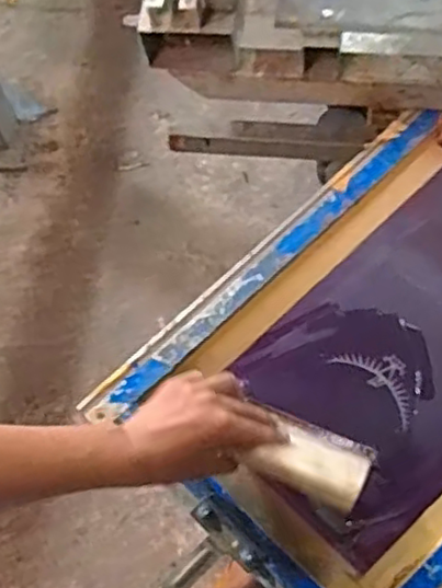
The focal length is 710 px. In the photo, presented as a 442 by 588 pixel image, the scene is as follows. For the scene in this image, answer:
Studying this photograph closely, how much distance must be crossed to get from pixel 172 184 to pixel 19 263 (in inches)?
15.33

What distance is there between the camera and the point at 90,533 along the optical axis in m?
1.37

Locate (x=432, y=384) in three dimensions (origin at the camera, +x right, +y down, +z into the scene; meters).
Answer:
(0.222, 0.094, 0.718)

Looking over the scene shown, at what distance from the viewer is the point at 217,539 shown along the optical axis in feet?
2.17

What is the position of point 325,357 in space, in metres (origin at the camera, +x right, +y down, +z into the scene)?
(0.112, 0.069, 0.750)

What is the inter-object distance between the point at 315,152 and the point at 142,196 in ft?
2.95

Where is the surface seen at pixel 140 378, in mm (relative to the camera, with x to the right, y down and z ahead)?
(-81, 90, 746)

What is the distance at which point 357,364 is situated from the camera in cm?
74.3

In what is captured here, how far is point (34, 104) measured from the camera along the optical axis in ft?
6.21

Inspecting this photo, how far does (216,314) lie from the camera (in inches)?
30.04

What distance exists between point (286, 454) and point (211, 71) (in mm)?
447

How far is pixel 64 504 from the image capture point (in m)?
1.40

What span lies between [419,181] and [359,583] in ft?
1.49

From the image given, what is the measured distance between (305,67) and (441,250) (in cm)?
24.7

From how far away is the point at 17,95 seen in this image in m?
1.92

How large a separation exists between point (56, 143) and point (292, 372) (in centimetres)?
124.3

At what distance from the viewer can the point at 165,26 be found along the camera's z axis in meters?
0.80

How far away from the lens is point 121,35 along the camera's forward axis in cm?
196.8
